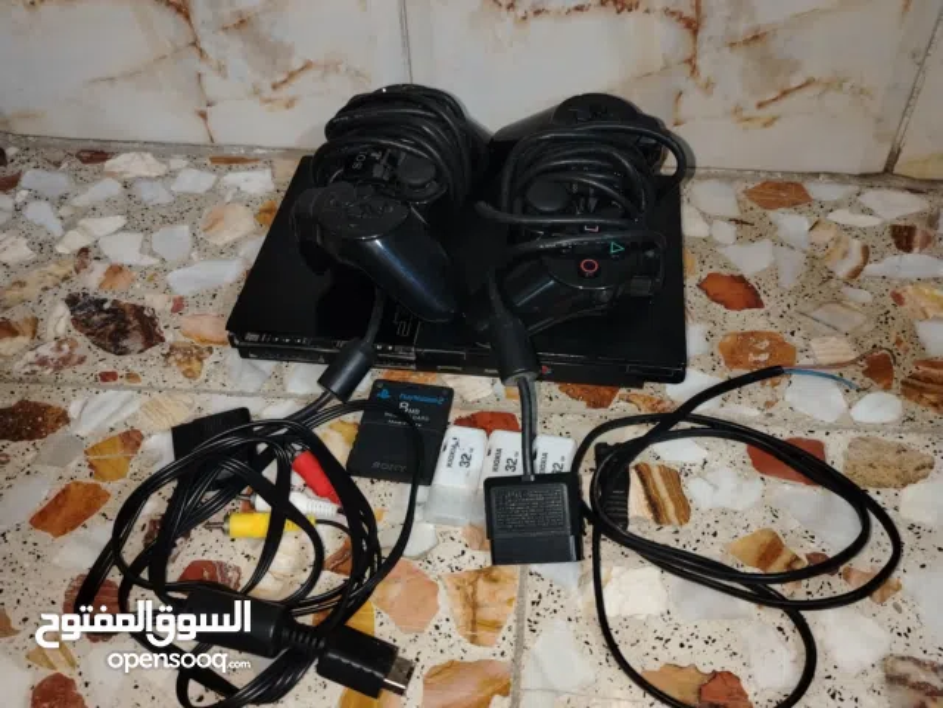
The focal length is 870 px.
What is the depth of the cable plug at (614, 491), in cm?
39.9
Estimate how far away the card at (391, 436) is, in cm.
42.5
